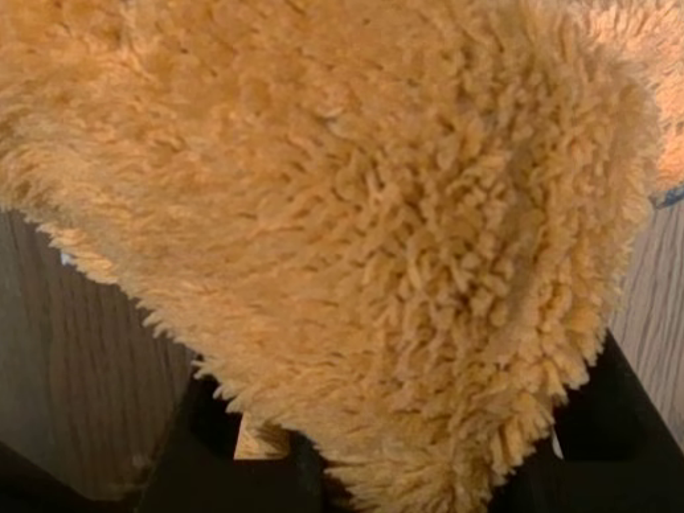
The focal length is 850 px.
What's the range from the camera to the point at (667,376)?
Options: 0.52 meters | 1.12 meters
=> 0.52 meters
How far is the point at (144,390) from me, looking through this camera?
Options: 0.98 meters | 0.54 meters
=> 0.54 meters
How far back from the lens is the point at (72,386)?
Options: 0.81 meters | 0.36 meters | 1.22 meters | 0.54 meters
=> 0.54 meters
Could you estimate how far the point at (678,292) is from the camera?
Options: 0.50 meters | 1.01 meters | 0.25 meters
=> 0.50 meters
Say the depth of the point at (45,407).
Options: 0.55 meters | 0.13 meters | 0.34 meters | 0.21 meters
=> 0.55 meters
I'd like the distance from the camera to the point at (49,370).
Options: 0.53 meters | 0.28 meters | 0.15 meters | 1.02 meters
=> 0.53 meters
how far is the point at (72,386) from the point at (49,398) in real life
Options: 0.04 meters | 0.08 meters | 0.16 meters | 0.02 meters
=> 0.02 meters
